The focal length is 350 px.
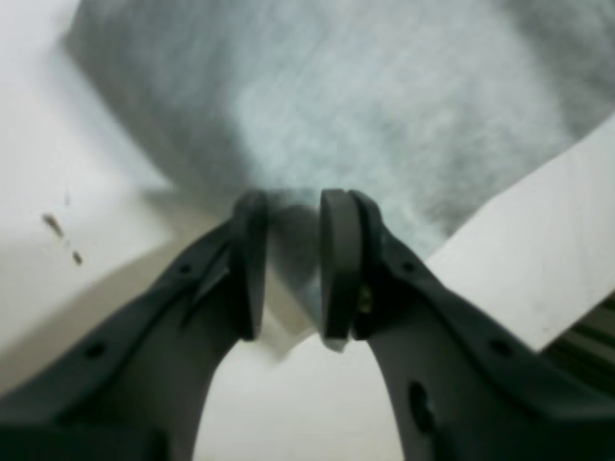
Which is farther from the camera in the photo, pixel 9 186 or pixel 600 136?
pixel 600 136

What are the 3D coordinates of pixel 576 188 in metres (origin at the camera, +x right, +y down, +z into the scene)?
(0.143, -0.022, 0.187)

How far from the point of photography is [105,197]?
0.449 ft

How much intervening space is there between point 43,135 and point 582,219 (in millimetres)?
259

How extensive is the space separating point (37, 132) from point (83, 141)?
0.017 meters

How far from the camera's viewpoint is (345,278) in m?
0.085

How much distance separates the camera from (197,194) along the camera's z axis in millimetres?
143

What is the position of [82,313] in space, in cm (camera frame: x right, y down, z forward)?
(-9.2, 3.4, 14.0)

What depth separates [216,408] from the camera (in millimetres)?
154

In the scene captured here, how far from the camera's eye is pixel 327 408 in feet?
0.538

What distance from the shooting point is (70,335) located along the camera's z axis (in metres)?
0.141

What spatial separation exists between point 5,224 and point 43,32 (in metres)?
0.074

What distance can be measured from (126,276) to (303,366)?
0.287ft

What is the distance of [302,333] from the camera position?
16.1 centimetres

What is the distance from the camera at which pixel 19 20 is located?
12.5 centimetres

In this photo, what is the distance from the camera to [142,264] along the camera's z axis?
0.142m

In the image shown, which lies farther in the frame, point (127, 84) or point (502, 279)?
point (502, 279)

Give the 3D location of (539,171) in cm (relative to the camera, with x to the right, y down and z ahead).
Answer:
(12.0, -3.0, 18.1)

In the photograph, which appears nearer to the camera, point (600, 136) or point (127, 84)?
point (127, 84)

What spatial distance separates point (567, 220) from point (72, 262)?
0.241 meters

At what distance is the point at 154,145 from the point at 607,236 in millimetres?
238
